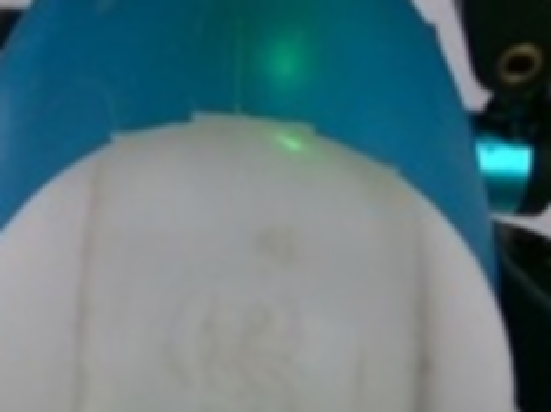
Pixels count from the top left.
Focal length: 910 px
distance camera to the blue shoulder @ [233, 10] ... 7.9 centimeters.
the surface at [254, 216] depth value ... 6.4 centimeters.
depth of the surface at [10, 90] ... 8.2 centimeters.
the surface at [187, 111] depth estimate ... 7.5 centimeters.
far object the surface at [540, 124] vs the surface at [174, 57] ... The surface at [540, 124].
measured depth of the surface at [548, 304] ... 9.2 centimeters.
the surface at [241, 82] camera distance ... 7.6 centimeters.
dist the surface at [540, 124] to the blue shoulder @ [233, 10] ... 6.7 centimeters.
